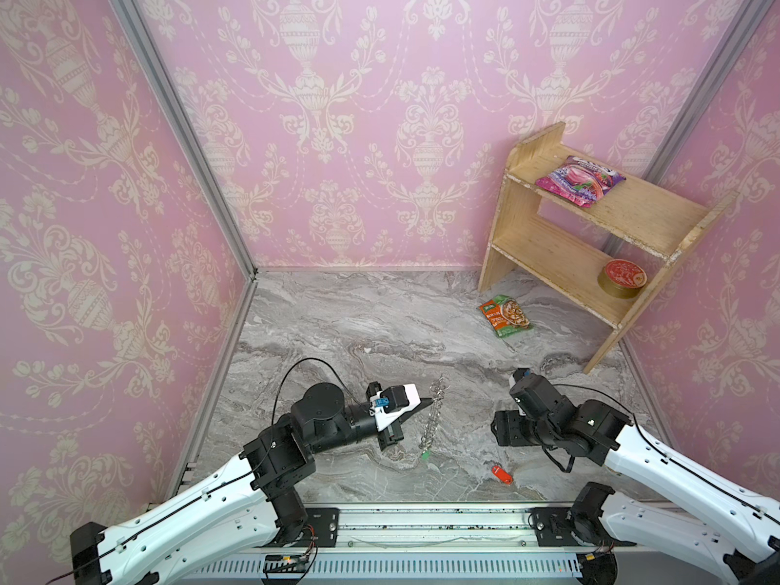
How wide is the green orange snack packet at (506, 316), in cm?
12.4
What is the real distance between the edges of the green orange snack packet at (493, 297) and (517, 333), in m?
0.144
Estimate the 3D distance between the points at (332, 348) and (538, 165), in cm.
72.0
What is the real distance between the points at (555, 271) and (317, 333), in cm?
68.2
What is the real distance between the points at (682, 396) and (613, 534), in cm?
46.8
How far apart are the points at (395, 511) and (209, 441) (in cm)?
47.3
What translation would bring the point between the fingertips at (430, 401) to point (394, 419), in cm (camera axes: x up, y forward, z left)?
-0.2, -9.3, 5.9
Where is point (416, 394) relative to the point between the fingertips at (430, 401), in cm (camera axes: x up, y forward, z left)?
3.8, -10.1, 2.8
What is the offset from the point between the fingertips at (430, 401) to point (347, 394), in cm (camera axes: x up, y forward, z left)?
4.2, -12.0, 12.4
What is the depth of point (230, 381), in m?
0.973
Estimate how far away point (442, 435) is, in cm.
87.1
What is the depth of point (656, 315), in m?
0.987
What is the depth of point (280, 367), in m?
0.997
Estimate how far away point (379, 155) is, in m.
0.964
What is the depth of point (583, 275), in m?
0.925
